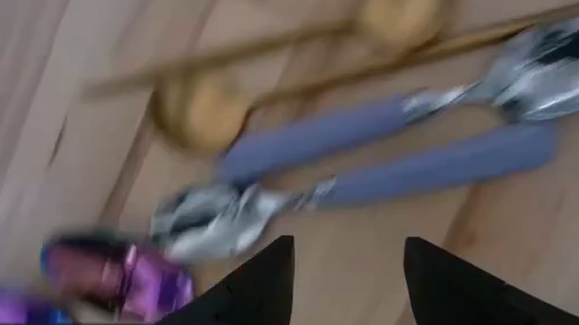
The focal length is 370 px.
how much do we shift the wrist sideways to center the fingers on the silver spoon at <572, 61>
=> Maybe 7.9 cm right.
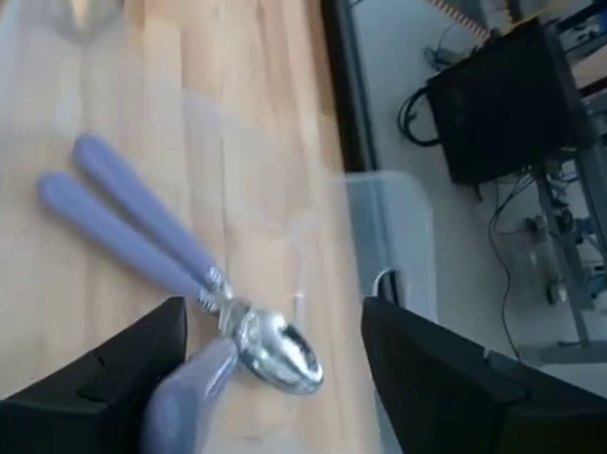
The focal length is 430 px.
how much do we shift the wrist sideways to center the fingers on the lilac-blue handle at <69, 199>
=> Maybe 8.5 cm left.
